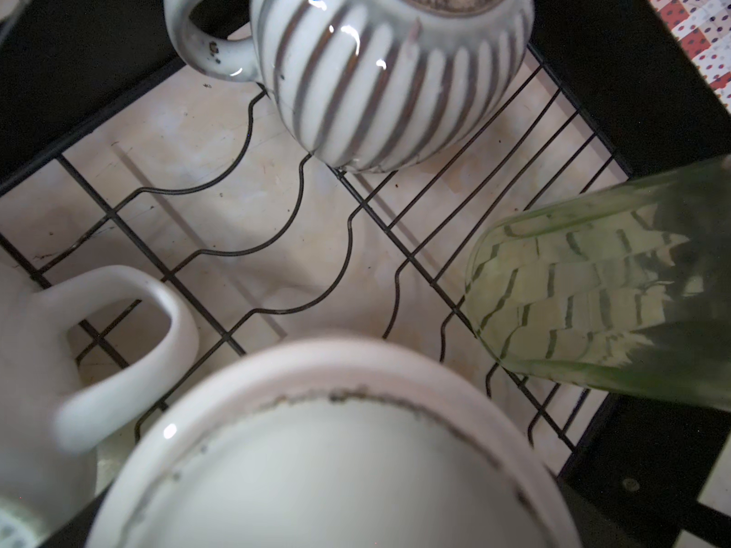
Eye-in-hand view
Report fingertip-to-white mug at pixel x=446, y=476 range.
0.05 metres
